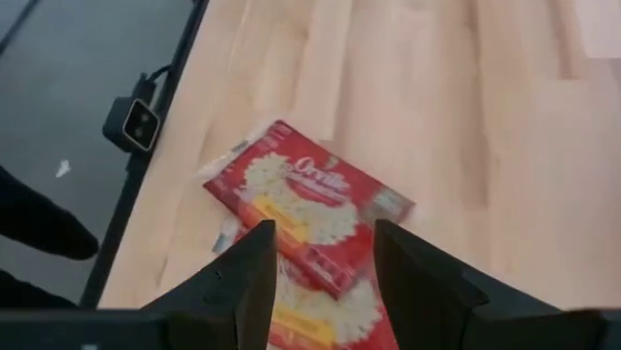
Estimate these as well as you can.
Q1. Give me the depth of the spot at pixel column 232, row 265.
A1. 0.074 m

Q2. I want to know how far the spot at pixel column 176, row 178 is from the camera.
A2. 0.368 m

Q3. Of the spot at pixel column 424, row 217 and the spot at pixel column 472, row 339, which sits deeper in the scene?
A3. the spot at pixel column 424, row 217

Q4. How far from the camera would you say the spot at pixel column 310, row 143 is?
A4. 0.348 m

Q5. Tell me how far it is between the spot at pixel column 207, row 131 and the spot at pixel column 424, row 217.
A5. 0.238 m

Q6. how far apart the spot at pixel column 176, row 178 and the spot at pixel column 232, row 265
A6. 0.319 m

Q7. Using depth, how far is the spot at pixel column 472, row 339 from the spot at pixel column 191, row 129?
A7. 0.375 m

